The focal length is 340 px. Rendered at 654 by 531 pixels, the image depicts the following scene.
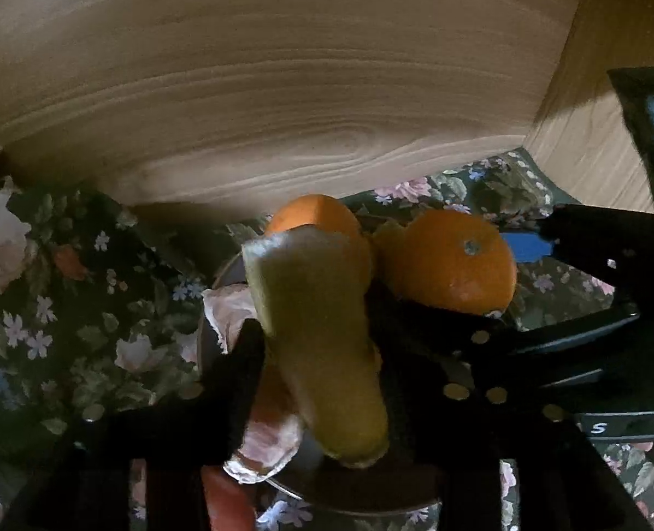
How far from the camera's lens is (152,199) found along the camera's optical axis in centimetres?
20.2

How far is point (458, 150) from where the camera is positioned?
321 millimetres

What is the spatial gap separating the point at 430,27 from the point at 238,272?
221 mm

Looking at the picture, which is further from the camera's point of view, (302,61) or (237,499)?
(302,61)

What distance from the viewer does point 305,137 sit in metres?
0.23

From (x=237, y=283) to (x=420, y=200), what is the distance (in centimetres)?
18.2

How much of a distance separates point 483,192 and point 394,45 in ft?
0.58

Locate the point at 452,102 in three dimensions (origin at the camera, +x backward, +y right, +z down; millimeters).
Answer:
(-265, 115, -147)

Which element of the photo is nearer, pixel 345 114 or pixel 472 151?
pixel 345 114

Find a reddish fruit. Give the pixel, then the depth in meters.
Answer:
(228, 511), 0.100 meters

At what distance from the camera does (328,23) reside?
0.17 m

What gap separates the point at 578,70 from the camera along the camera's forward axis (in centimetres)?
25.3

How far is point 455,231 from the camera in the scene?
13.9 cm

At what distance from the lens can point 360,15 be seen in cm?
16.9

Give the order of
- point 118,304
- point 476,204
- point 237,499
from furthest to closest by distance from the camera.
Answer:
point 476,204
point 118,304
point 237,499

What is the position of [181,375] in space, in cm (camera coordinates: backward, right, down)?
(-16.2, -7.8, 6.0)

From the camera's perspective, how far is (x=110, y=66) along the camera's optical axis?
126 mm

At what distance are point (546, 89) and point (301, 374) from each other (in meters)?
0.42
